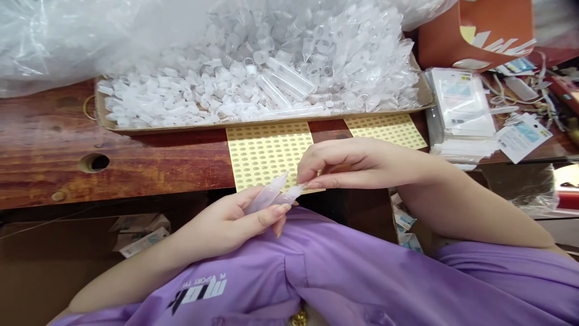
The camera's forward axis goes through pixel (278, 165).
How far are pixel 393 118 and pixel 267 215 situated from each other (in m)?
0.300

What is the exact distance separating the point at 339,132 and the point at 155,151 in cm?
26.9

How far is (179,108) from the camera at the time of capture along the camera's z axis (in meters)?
0.186

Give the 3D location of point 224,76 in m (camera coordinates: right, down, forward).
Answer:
(-0.071, -0.156, 0.191)

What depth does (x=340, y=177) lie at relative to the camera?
0.429 feet

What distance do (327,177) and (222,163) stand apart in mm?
141

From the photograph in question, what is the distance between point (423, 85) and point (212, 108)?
0.350 meters

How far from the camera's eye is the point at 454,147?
0.741 feet

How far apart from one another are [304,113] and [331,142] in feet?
0.326

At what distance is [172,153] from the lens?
0.194 m

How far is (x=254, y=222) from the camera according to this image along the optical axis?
127 mm

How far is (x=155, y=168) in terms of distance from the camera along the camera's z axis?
0.614ft

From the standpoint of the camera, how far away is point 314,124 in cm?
23.1

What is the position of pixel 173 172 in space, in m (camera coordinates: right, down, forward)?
(-0.136, 0.014, 0.189)

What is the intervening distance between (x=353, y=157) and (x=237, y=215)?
122 mm

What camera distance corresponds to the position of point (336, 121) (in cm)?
23.8

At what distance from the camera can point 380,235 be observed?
0.436 meters

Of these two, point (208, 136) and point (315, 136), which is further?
point (315, 136)

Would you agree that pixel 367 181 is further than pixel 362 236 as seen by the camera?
No

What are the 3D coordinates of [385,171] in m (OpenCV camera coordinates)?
(0.088, 0.007, 0.118)
